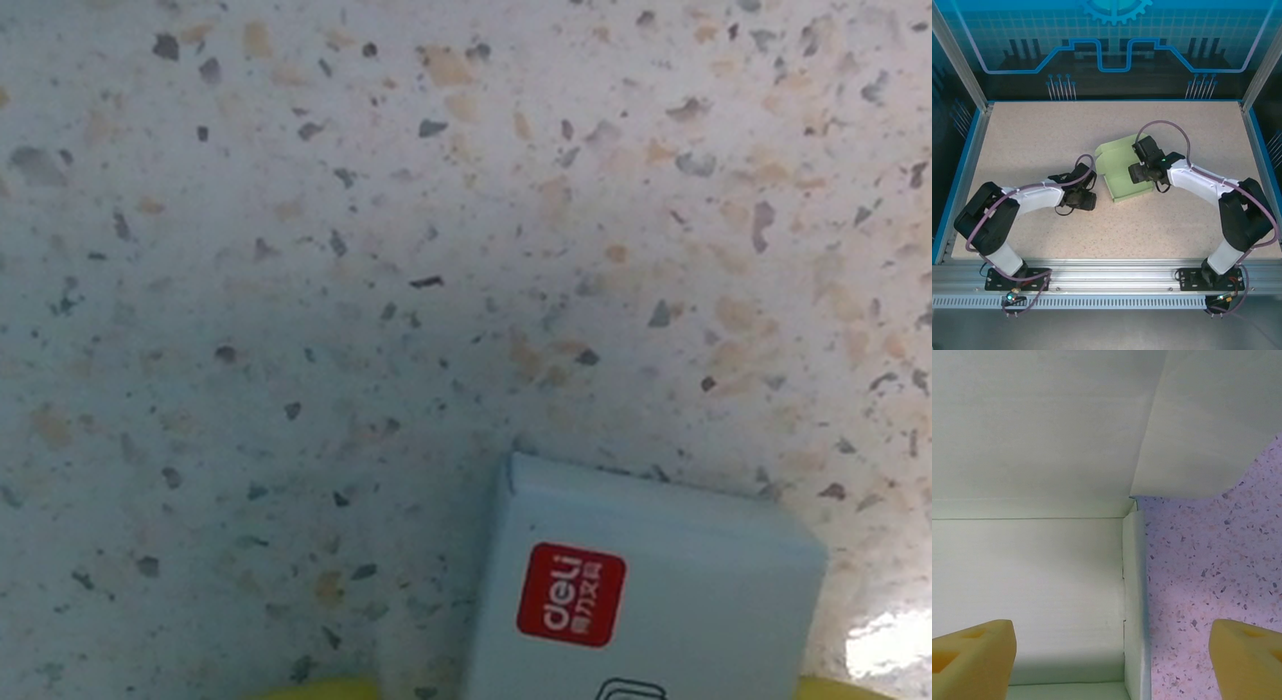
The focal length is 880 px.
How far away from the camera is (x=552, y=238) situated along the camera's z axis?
0.089 metres

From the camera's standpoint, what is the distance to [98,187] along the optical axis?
90 millimetres

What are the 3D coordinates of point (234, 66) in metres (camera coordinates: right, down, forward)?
(-0.022, -0.027, 0.089)

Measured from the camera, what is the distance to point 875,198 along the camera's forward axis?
0.088 meters

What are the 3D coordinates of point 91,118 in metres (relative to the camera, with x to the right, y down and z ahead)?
(-0.036, -0.022, 0.090)

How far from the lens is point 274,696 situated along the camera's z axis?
8.4 cm

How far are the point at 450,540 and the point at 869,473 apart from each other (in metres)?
0.045

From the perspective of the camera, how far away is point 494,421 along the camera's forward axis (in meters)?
0.090

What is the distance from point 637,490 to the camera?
0.085m

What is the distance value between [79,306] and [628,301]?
0.055 m

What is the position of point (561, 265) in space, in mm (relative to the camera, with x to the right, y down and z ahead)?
(10, -9, 89)

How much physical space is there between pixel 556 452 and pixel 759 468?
0.071 feet

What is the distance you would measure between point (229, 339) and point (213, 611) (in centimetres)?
2.8

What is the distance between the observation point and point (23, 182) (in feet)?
0.297

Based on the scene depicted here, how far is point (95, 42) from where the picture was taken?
0.089 m

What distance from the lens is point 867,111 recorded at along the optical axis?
87mm

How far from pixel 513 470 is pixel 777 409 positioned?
29 mm

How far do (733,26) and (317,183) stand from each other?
0.146ft
